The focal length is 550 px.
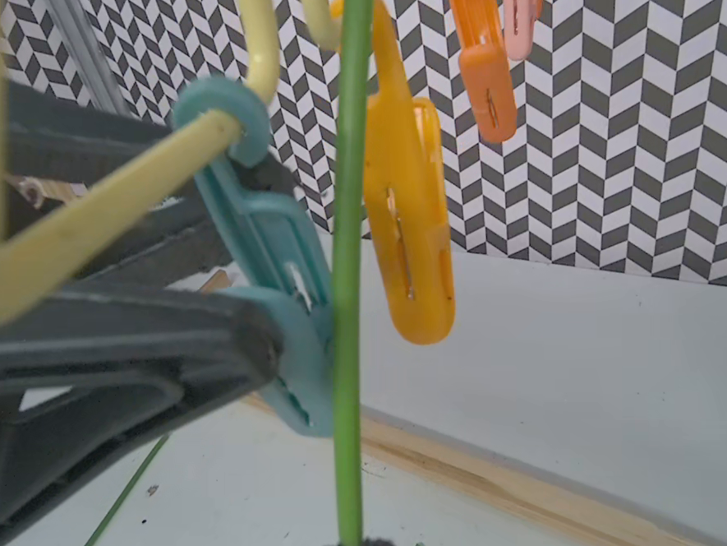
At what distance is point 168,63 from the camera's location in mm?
669

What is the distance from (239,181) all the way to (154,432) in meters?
0.04

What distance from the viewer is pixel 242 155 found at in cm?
8.7

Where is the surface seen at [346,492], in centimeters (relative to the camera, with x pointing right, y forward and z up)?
(-0.3, 9.8, -3.6)

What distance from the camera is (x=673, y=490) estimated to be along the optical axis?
0.42 meters

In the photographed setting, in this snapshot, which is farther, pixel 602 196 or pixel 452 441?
pixel 602 196

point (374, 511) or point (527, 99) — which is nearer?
point (374, 511)

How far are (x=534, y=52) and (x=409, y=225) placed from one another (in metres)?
0.43

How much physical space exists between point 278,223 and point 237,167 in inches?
0.44

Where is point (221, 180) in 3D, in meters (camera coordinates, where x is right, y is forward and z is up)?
(-0.023, 0.087, 0.014)

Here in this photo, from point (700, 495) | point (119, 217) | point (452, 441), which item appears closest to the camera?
point (119, 217)

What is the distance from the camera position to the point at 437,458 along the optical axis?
41.1 cm

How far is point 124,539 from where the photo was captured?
448 mm

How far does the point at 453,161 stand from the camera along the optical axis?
602 mm

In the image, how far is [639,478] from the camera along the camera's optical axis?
42.7cm

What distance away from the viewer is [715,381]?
0.47m

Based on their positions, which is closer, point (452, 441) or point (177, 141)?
point (177, 141)

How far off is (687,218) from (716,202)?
2.6cm

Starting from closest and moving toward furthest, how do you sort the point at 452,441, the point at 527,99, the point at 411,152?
1. the point at 411,152
2. the point at 452,441
3. the point at 527,99

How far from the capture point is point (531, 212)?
0.60 metres

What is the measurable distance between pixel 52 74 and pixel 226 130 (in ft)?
2.49

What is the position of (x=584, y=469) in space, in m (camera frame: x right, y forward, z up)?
(0.163, 0.438, -0.137)

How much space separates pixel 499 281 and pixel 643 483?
0.23 m
